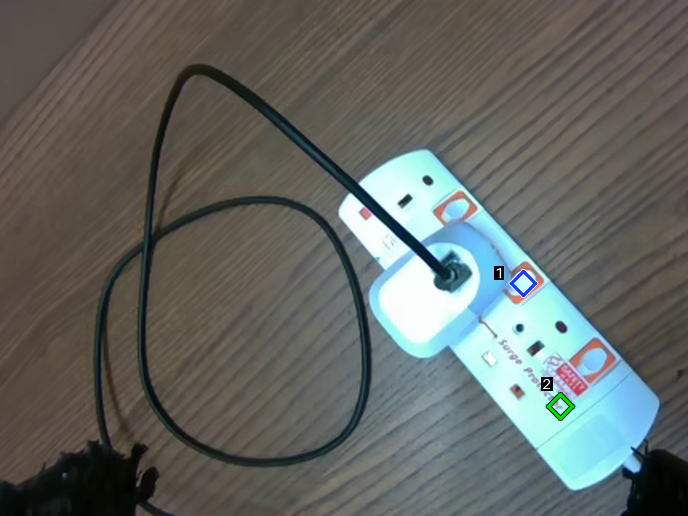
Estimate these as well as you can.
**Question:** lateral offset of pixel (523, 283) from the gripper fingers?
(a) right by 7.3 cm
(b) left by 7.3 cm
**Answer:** a

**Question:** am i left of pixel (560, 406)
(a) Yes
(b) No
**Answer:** a

